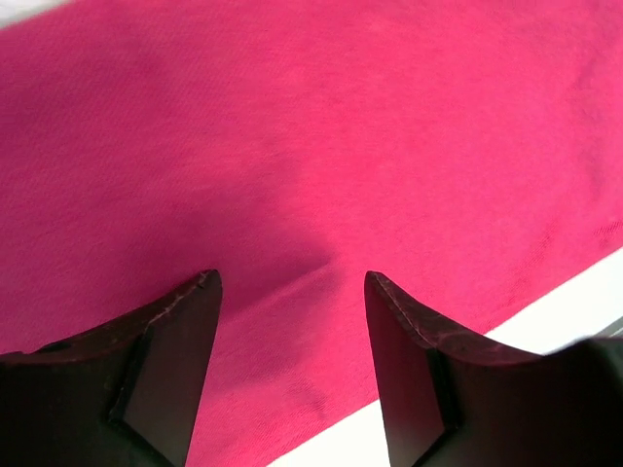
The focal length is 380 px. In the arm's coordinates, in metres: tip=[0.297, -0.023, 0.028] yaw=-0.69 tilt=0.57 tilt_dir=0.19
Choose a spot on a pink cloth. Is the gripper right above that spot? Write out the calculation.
Pink cloth: pixel (293, 146)
Going straight down, the gripper lands at: (280, 265)
Error right in the picture ~ 0.007 m
Error up in the picture ~ 0.050 m
Picture right, in the arm's axes = (cos(yaw), sin(yaw)) = (cos(-0.69), sin(-0.69)) = (0.771, -0.637)
Picture up, in the arm's axes = (-sin(yaw), cos(yaw)) = (0.637, 0.771)
Move = error right * picture right + error up * picture up = 0.007 * (0.771, -0.637) + 0.050 * (0.637, 0.771) = (0.037, 0.034) m
Goal = tip + move = (0.297, -0.023) + (0.037, 0.034) = (0.334, 0.011) m
Length of the move = sqrt(0.037**2 + 0.034**2) = 0.050 m
Lined up (within 0.02 m)? 0.050 >= 0.02, so no
